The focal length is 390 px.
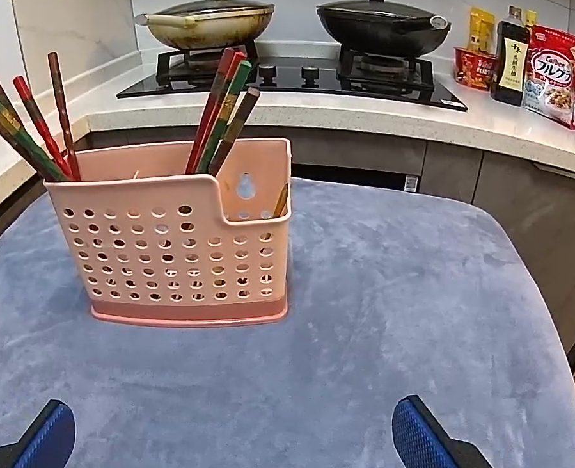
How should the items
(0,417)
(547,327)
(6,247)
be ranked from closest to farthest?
(0,417) → (547,327) → (6,247)

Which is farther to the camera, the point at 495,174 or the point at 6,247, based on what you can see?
the point at 495,174

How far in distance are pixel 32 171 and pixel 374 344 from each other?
1.976ft

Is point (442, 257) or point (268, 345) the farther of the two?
point (442, 257)

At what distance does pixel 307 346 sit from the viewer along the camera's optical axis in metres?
0.32

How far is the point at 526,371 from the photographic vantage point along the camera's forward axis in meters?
0.30

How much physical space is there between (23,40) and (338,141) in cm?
69.9

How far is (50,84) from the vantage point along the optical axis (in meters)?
0.77

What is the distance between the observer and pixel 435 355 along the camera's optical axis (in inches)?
12.50

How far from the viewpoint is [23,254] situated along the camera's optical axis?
415 millimetres

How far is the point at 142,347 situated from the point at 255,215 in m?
0.15

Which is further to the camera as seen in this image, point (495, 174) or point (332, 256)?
point (495, 174)

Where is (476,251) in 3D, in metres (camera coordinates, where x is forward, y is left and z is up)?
(0.443, -0.229, -0.014)

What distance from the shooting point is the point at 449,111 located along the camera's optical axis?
0.74 metres

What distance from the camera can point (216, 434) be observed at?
0.25 metres

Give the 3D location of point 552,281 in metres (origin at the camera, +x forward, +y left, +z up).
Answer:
(0.830, -0.669, -0.088)

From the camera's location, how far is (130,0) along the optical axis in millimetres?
1083

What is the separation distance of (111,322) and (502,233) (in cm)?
49.2

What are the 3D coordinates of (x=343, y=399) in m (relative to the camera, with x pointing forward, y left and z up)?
(0.280, -0.045, -0.122)

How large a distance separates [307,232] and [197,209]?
0.21 meters

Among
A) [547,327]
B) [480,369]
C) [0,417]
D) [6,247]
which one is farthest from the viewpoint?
[6,247]

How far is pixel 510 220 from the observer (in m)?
0.76

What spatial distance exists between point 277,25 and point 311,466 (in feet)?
3.96
